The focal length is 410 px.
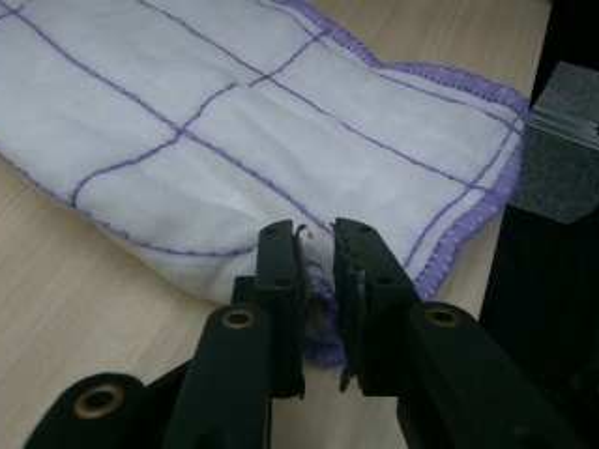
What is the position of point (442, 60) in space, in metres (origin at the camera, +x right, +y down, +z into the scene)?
(0.065, -0.074, 0.187)

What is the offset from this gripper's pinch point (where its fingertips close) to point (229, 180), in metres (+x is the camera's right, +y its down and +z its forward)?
(-0.025, -0.020, 0.004)

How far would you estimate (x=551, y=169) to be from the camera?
93.2cm

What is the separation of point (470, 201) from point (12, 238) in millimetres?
140

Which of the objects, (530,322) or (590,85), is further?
(590,85)

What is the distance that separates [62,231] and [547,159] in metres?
1.050

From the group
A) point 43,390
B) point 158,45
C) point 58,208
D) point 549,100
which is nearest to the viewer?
point 43,390

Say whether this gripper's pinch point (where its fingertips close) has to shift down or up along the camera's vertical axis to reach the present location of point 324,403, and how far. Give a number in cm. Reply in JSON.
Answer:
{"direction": "down", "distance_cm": 3.9}

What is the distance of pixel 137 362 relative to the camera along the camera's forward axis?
10.6 centimetres

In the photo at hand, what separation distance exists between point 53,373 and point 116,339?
17 millimetres

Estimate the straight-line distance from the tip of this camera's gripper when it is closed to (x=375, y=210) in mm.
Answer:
22

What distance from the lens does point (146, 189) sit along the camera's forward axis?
107 millimetres

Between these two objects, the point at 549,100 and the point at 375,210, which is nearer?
the point at 375,210

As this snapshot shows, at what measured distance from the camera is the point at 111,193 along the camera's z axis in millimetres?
107

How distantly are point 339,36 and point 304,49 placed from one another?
0.063 feet

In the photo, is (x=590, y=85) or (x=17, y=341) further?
(x=590, y=85)

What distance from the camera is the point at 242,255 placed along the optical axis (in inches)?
3.93

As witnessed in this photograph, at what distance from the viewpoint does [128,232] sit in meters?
0.110

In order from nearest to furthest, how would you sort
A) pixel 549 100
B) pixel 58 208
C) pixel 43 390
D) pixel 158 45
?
pixel 43 390, pixel 58 208, pixel 158 45, pixel 549 100

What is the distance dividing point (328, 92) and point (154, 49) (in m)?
0.070

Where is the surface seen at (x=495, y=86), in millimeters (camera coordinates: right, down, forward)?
(77, -54, 163)

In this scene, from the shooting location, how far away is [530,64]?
0.193 m

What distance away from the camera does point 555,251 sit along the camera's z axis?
0.244 metres

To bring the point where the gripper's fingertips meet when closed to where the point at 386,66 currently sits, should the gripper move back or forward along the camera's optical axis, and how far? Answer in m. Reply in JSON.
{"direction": "forward", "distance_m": 0.057}

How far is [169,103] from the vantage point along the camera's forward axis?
0.137 metres

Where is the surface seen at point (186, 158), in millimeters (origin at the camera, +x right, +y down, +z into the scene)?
(-34, -20, 121)

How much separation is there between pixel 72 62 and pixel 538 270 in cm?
25.0
